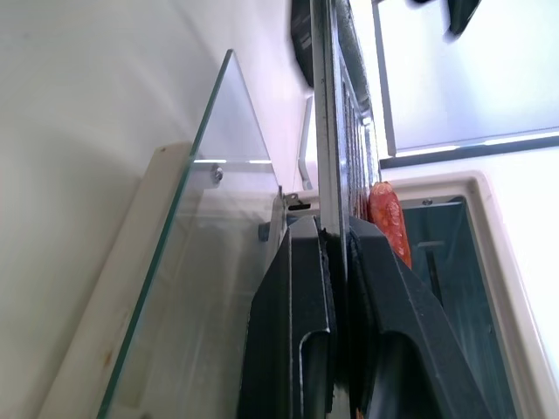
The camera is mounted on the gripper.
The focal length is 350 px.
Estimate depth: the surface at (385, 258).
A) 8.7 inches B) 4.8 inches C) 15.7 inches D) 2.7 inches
D
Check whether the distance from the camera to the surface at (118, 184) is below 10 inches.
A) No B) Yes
B
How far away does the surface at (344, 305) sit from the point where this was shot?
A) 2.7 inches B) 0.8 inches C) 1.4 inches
A
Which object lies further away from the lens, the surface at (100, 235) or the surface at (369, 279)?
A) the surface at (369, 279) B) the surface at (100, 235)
B
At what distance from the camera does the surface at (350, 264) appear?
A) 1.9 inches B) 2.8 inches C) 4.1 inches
B
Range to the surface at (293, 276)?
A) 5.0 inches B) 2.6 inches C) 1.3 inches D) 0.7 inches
B
